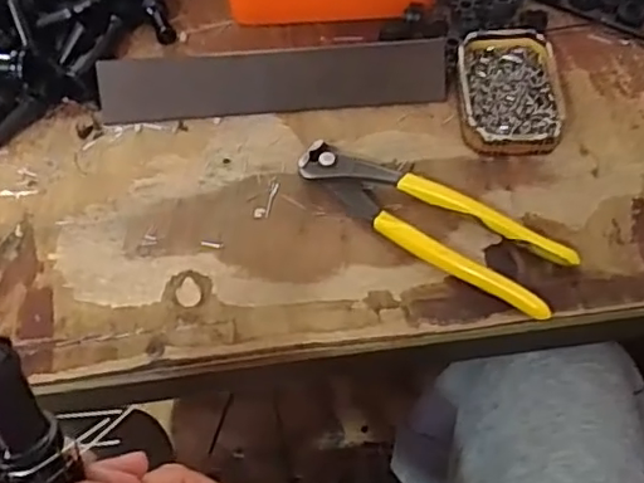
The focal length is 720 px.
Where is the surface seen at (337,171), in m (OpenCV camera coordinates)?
(0.009, -0.041, 0.425)

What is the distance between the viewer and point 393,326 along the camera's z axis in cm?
38.7

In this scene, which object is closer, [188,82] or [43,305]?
[43,305]

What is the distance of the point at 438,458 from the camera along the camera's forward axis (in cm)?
50.7

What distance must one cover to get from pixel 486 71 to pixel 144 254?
0.24 meters

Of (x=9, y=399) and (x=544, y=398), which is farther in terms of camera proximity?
(x=544, y=398)

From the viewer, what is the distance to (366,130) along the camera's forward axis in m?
0.45

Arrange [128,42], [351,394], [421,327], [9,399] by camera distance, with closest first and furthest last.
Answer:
[9,399] < [421,327] < [128,42] < [351,394]

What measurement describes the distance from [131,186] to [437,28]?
0.22m

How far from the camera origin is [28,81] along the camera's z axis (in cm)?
44.9

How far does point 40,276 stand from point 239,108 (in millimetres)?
157

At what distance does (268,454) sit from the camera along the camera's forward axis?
42.33 inches

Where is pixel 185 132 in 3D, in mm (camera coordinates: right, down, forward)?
(-86, -69, 458)

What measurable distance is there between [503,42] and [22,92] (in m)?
0.31

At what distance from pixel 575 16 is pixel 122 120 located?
1.026ft

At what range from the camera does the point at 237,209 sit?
0.43 m

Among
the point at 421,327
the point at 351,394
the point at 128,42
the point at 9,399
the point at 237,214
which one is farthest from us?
the point at 351,394

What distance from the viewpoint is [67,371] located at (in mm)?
382

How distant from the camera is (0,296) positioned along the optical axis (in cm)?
40.3

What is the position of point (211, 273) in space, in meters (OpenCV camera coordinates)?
(-0.062, 0.018, 0.409)

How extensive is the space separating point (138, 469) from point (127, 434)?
538mm

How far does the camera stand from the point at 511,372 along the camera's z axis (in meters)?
0.43
